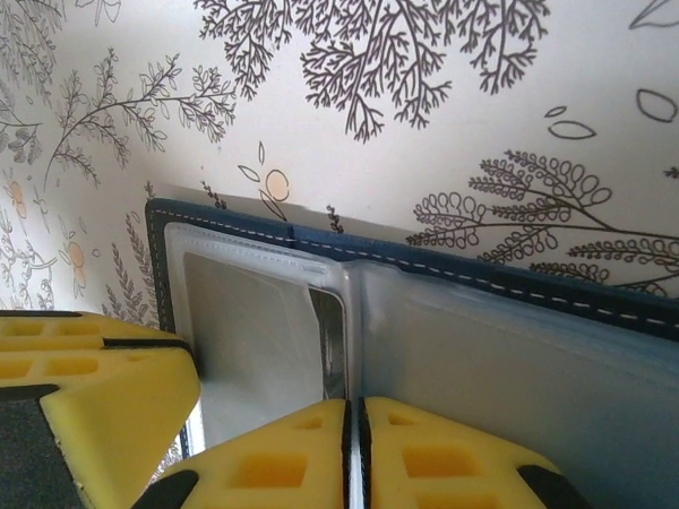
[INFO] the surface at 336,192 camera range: 9 centimetres
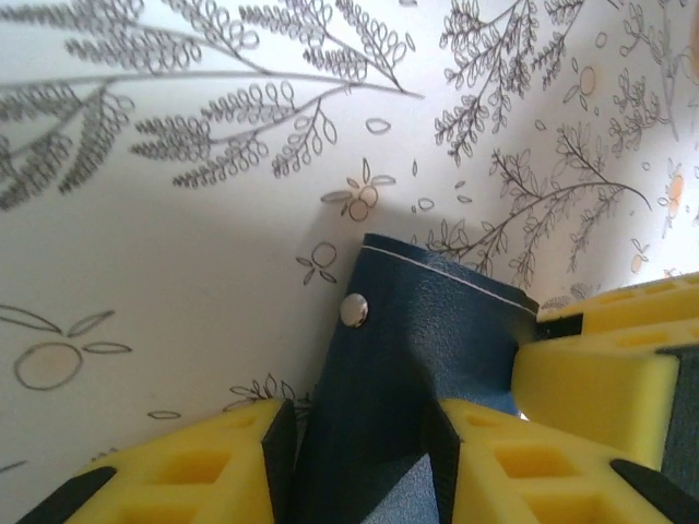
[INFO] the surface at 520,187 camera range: 13 centimetres
